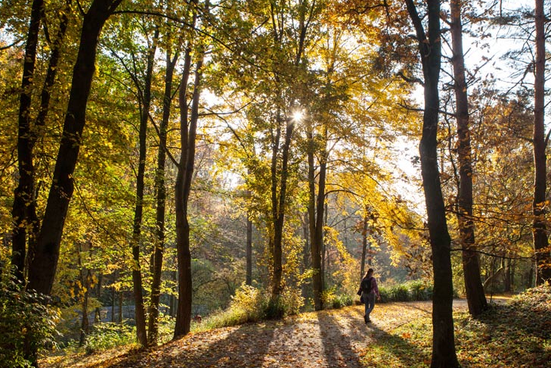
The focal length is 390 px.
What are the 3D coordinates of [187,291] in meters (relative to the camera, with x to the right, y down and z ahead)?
(-2.58, 3.15, 11.64)

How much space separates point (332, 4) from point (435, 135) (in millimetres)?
4923

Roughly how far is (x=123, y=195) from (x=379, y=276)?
46.1m

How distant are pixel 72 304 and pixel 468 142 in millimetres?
18683

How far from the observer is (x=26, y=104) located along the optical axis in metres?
6.78

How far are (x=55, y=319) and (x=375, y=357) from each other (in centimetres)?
594

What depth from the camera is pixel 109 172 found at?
954cm

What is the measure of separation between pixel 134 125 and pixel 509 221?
9789 mm

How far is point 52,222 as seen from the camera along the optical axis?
604 centimetres

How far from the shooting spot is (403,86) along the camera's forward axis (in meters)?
12.2

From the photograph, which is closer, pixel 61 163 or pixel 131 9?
pixel 61 163

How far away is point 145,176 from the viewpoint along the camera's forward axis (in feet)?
47.4

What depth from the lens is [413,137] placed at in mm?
13454

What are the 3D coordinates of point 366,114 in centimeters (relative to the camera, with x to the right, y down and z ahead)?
(330, -250, 1380)

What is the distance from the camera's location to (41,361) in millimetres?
12794

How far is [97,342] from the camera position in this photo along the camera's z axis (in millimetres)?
15140

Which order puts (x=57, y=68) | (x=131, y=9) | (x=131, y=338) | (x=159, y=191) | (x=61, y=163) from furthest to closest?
(x=131, y=338), (x=159, y=191), (x=131, y=9), (x=57, y=68), (x=61, y=163)

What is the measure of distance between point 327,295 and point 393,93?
859 cm

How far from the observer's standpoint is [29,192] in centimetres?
695

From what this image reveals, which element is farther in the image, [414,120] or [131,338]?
[131,338]

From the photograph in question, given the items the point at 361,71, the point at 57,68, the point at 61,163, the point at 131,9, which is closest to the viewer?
the point at 61,163

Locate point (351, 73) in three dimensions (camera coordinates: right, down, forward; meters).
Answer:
(2.75, -4.00, 13.87)
